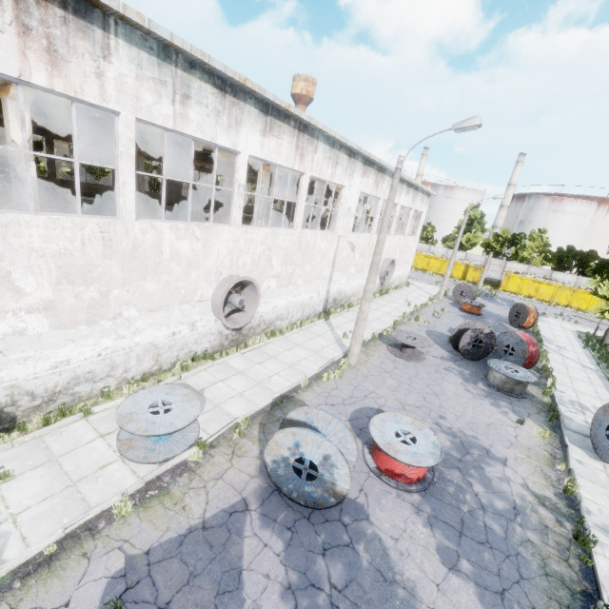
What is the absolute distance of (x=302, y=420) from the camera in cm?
758

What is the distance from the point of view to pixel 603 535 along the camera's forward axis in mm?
7793

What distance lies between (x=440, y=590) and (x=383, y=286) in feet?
79.8

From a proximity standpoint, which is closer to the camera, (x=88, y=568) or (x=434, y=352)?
(x=88, y=568)

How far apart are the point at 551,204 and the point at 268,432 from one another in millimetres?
82184

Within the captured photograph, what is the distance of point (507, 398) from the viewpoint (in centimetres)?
1373

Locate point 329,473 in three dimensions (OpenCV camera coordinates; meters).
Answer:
(0.55, 3.69, 6.65)

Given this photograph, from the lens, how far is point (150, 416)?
308 inches

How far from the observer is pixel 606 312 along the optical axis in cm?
1642

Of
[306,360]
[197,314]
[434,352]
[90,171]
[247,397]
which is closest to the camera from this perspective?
[247,397]

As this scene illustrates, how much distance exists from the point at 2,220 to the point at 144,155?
18982 millimetres

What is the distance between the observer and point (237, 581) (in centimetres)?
554

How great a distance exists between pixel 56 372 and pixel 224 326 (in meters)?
5.82

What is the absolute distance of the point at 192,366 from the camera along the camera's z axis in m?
11.8

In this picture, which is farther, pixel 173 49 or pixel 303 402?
pixel 303 402

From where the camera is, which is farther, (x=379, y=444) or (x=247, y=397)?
(x=247, y=397)

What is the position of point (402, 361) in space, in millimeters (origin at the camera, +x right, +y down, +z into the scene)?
(4975, 2888, 15531)

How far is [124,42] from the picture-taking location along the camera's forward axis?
7.21 meters

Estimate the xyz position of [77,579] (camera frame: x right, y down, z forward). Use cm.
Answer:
(-387, 469, 519)

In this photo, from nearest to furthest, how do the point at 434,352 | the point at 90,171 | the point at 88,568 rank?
the point at 88,568, the point at 434,352, the point at 90,171

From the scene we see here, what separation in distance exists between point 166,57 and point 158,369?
372 inches

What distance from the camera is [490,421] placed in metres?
11.8

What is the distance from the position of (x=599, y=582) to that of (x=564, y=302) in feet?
137
